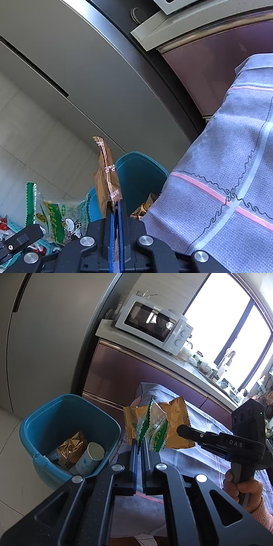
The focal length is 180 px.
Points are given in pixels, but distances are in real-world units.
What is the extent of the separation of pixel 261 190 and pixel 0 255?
0.246m

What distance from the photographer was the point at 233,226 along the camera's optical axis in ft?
0.368

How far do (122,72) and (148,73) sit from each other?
8.5 centimetres

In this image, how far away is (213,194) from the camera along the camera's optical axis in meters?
0.143

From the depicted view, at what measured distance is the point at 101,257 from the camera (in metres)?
0.063

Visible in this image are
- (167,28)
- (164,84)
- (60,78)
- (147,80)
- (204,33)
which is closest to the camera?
(204,33)

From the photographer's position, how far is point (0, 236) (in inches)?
29.85

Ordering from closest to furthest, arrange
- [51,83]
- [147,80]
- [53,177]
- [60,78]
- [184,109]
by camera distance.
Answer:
[147,80] < [184,109] < [60,78] < [51,83] < [53,177]

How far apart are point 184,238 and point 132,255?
0.276 ft

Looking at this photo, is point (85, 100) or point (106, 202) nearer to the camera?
point (106, 202)

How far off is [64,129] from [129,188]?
107.3 cm

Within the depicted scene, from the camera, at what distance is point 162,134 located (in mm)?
763

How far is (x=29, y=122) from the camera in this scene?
1150 millimetres

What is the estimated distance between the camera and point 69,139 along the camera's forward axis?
1.341 m

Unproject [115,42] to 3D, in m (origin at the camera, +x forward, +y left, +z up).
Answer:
(0.501, 0.054, 0.299)

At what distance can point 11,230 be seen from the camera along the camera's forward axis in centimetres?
81.2

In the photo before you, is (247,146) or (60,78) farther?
(60,78)

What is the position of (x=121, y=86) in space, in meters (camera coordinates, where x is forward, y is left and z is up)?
(0.637, 0.053, 0.184)

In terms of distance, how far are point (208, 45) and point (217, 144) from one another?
394mm

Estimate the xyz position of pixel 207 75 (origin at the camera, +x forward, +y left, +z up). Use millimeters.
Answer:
(524, -232, 202)

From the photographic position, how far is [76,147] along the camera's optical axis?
137.7 centimetres

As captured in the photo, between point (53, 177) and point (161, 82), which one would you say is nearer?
point (161, 82)

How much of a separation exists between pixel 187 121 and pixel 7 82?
1.257 meters
